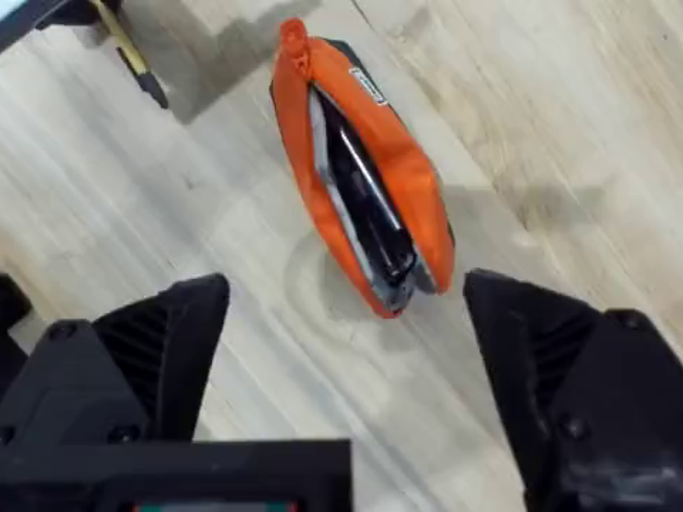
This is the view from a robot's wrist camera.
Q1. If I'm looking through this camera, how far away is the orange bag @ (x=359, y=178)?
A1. Around 41.3 cm.

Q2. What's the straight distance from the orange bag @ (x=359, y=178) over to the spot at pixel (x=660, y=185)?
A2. 25.4 cm

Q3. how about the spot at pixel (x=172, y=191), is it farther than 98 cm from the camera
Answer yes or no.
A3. no

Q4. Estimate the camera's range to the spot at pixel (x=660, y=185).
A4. Around 43.4 cm.

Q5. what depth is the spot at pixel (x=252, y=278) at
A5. Looks like 48.1 cm.

